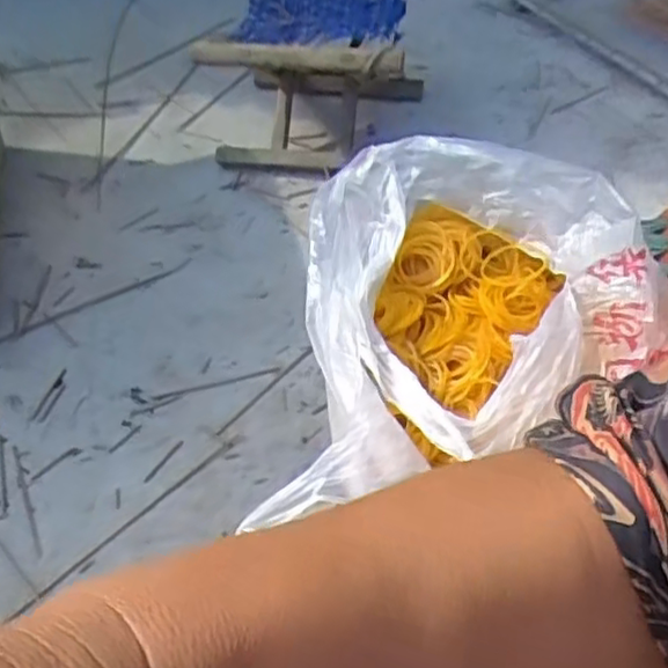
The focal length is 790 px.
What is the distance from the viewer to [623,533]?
21.2 centimetres

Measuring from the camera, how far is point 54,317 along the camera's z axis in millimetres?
994

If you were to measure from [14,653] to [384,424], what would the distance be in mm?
331

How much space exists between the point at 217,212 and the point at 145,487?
395mm

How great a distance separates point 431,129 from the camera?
1.26m

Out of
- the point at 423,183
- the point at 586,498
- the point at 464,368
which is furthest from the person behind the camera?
the point at 423,183

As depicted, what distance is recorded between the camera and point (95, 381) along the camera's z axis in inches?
36.97

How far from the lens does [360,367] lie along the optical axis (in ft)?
1.53

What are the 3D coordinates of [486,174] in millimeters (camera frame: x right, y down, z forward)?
(108, -113, 553)

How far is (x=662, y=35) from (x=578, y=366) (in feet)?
3.75

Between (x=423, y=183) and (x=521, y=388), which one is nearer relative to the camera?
(x=521, y=388)

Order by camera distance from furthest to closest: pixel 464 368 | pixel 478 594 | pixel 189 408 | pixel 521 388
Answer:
pixel 189 408, pixel 464 368, pixel 521 388, pixel 478 594

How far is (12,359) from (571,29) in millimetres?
1038

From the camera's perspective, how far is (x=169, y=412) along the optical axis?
899mm

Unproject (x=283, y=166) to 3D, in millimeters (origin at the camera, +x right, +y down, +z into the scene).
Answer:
(-72, -240, 1135)

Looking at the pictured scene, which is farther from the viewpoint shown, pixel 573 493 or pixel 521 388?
pixel 521 388

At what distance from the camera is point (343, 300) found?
0.50m

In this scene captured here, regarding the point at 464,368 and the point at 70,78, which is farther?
the point at 70,78

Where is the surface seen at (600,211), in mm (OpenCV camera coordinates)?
(175, -81, 514)

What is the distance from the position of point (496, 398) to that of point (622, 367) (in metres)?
0.07

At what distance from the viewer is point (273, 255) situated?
1060 mm

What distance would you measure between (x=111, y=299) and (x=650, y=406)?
2.845ft

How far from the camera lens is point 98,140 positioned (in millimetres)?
1226
